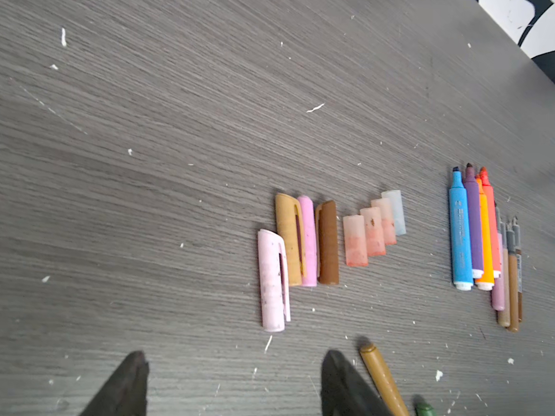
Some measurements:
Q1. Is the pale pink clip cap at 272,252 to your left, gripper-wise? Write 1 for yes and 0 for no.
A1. 0

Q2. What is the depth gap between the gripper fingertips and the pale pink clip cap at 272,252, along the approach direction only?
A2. 10.3 centimetres

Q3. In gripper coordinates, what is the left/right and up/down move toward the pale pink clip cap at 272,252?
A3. 2.8 centimetres right and 3.7 centimetres down

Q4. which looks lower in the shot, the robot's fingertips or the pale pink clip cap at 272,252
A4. the robot's fingertips

